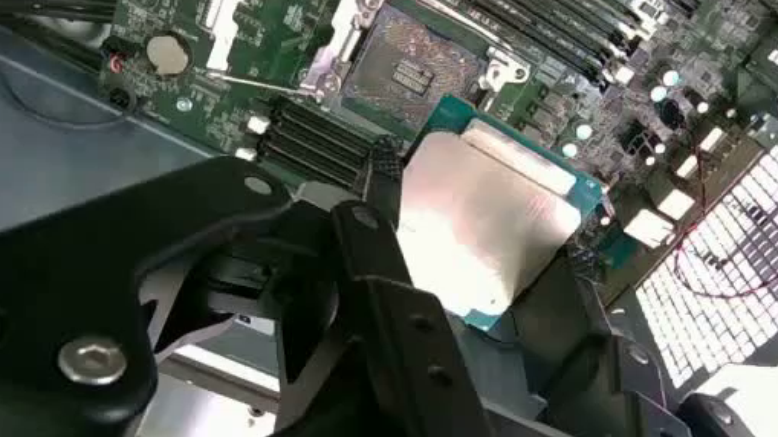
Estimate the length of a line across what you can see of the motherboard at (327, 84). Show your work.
True size ≈ 33.1 cm
Edges: (101, 84), (739, 84)
Size in the image = 739 - 101 = 638 px
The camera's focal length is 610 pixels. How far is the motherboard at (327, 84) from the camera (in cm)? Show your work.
Depth = focal length × true size / size in the image = 610 × 33.1 / 638 = 31.6 cm
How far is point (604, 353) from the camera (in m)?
0.122
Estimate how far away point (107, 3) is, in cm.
30.5
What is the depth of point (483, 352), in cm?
33.2
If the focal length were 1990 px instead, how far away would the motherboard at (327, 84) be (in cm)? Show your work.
Depth = focal length × true size / size in the image = 1990 × 33.1 / 638 = 103.2 cm
